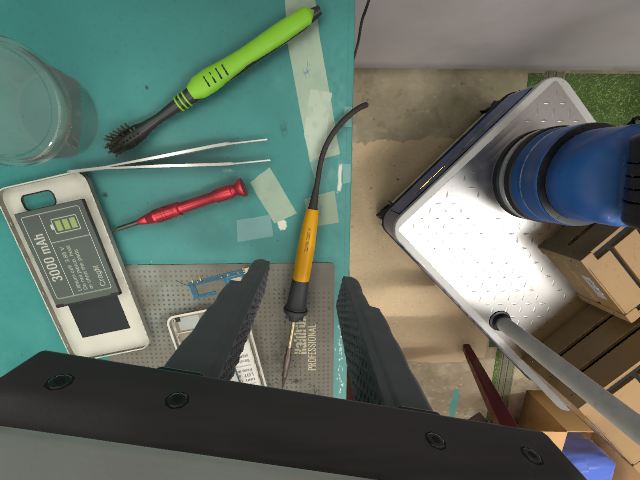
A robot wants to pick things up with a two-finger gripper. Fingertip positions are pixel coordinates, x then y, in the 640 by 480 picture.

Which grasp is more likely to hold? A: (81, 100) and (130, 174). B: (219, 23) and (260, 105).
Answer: B

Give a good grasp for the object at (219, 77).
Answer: [[196, 58], [228, 107]]

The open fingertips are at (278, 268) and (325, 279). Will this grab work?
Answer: Yes

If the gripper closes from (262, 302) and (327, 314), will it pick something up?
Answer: Yes

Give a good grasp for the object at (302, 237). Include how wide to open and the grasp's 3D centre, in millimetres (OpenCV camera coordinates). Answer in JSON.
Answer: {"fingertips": [[283, 249], [325, 258]], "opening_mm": 36, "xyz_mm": [-13, 12, 243]}

